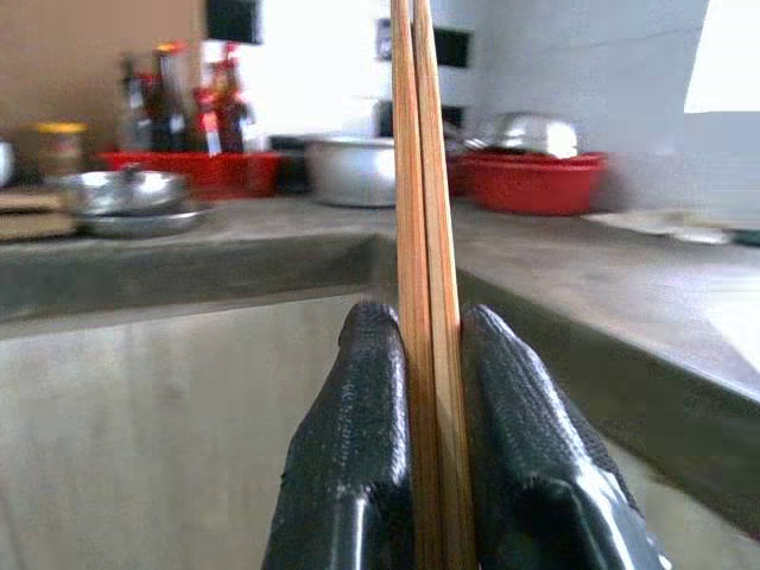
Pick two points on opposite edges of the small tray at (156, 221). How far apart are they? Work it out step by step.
Real size ~ 14.3 cm
Endpoints: (85, 231), (208, 214)
Apparent size = sqrt((208 - 85)**2 + (231 - 214)**2) = 124 px
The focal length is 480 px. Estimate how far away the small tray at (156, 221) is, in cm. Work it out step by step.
Depth = focal length * real size / apparent size = 480 * 14.3 / 124 = 55.4 cm
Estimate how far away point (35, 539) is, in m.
0.585
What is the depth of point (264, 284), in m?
0.610
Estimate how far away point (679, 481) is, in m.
0.300
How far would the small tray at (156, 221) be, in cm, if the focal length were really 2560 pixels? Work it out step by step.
Depth = focal length * real size / apparent size = 2560 * 14.3 / 124 = 295.2 cm
